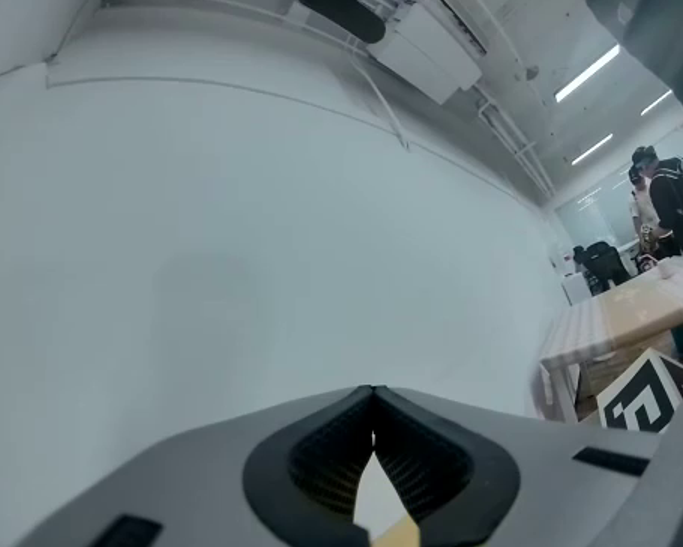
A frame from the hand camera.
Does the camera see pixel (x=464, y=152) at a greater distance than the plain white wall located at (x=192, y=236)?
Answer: yep
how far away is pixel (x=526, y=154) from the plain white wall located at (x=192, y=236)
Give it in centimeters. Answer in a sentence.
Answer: Measured point to point, the plain white wall located at (x=192, y=236) and pixel (x=526, y=154) are 411.5 centimeters apart.
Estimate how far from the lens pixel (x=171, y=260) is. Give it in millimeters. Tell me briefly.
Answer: Pixel (x=171, y=260) is at a depth of 400 millimeters.
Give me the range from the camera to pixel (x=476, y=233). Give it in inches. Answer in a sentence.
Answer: Relative to the camera, pixel (x=476, y=233) sits at a depth of 44.4 inches.
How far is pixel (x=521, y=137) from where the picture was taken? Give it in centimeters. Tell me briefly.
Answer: From the lens, pixel (x=521, y=137) is about 215.6 centimeters away.
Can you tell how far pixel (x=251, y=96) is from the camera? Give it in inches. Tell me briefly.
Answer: Pixel (x=251, y=96) lies at roughly 28.9 inches from the camera.
